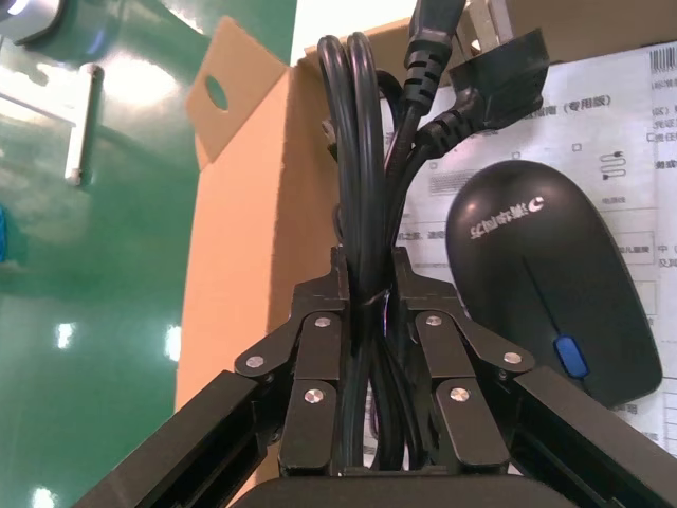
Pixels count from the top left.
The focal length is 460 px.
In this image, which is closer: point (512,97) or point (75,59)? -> point (512,97)
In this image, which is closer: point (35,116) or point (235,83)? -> point (235,83)
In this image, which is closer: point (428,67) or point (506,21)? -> point (428,67)
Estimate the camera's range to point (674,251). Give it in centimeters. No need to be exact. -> 18
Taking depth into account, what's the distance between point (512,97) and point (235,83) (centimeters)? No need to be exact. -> 16
